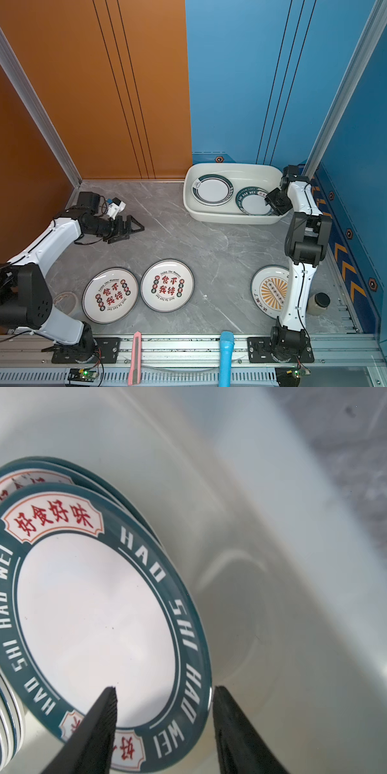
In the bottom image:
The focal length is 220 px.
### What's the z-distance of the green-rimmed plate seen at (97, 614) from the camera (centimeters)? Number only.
13.6

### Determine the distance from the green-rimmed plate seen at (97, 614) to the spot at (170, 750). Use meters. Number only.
0.088

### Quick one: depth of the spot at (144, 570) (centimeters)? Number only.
10.6

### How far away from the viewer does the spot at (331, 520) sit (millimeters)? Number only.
112

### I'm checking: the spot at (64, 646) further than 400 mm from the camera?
no

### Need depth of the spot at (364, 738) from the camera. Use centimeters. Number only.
14.6

